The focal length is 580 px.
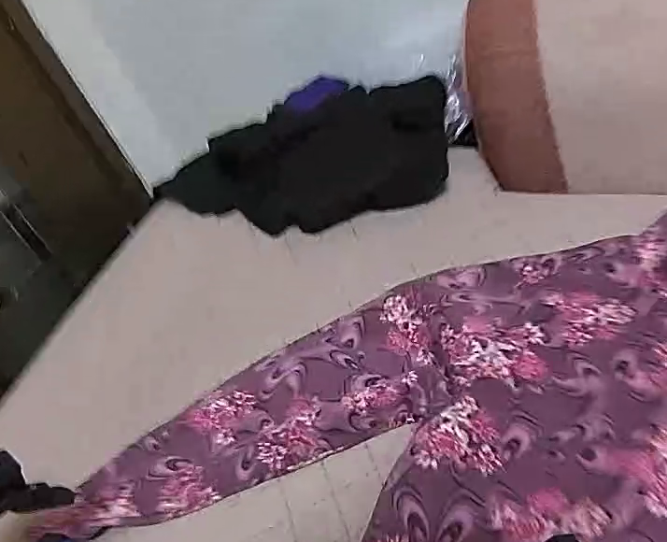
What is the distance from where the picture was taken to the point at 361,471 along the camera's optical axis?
378mm

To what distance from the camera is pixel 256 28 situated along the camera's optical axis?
93.6 centimetres

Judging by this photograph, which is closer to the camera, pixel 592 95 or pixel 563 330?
pixel 563 330

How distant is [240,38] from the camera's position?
96.4 centimetres

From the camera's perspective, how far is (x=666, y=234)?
398mm

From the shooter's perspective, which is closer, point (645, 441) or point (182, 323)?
point (645, 441)

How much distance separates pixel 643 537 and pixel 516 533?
7.4 centimetres

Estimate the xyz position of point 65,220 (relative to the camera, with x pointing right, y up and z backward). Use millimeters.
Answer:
(-572, 127, -1139)

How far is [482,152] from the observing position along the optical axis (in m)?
0.598

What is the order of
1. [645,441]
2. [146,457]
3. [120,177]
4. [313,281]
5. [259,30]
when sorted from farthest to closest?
[120,177] → [259,30] → [313,281] → [146,457] → [645,441]

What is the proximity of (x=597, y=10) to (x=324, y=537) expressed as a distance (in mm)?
523

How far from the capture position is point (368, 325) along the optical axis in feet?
1.459

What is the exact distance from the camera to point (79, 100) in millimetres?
1152

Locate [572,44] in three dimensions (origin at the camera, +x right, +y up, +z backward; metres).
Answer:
(0.227, 0.226, -0.488)

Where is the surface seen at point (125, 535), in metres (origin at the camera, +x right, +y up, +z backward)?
(-0.170, -0.211, -0.405)

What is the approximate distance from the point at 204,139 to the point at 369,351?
0.884m

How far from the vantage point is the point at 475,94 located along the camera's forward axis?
569 mm

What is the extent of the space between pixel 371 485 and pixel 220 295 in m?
0.318

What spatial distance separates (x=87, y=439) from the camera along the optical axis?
52.4 cm

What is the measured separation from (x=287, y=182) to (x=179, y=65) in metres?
0.604

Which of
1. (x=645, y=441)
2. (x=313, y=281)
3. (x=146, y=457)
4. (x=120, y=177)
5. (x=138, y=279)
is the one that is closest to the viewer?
(x=645, y=441)

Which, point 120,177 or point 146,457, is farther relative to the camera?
point 120,177

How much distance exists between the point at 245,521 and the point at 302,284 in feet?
0.858
